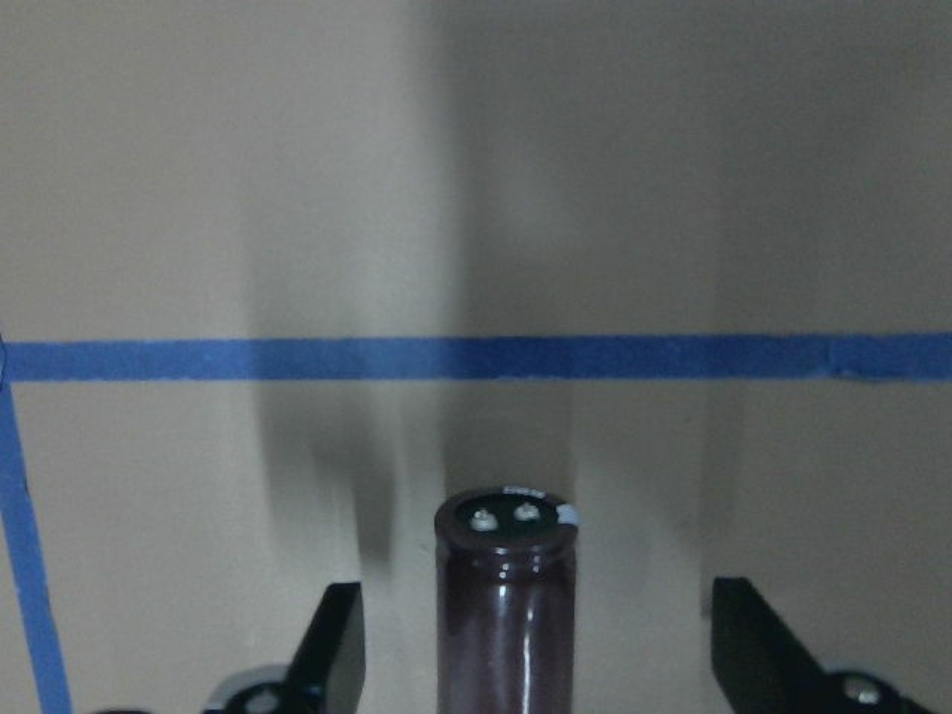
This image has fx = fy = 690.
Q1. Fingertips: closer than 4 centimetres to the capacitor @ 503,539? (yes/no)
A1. yes

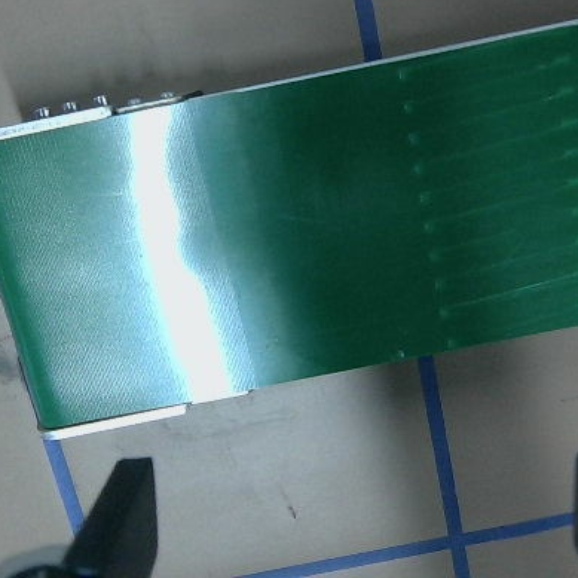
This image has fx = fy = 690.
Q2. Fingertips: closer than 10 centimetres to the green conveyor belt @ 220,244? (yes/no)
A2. no

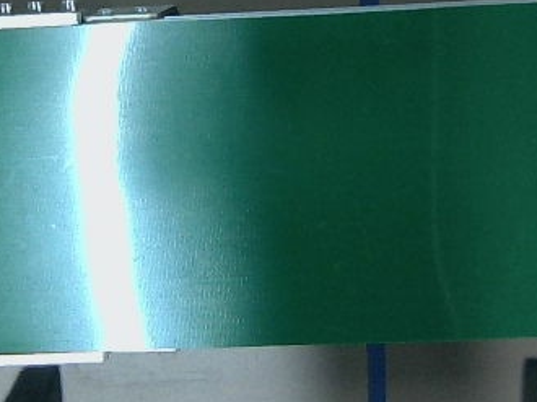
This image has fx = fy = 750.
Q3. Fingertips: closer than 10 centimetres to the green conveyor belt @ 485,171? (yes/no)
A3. no

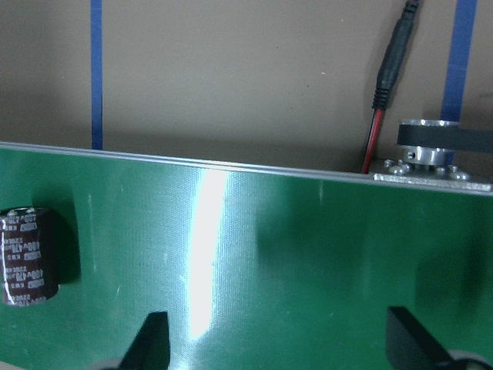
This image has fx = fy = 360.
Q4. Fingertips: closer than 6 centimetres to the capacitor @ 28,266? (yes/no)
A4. no

